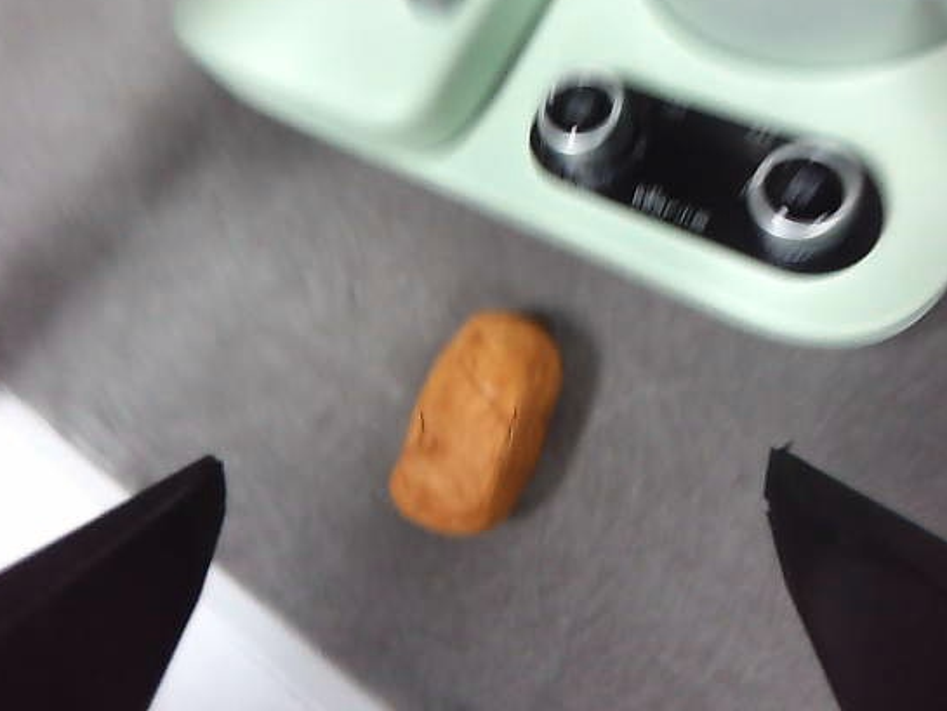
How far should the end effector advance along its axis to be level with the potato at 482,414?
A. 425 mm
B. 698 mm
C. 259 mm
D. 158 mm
D.
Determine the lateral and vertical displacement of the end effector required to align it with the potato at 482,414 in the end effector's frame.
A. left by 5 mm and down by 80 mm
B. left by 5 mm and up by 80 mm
A.
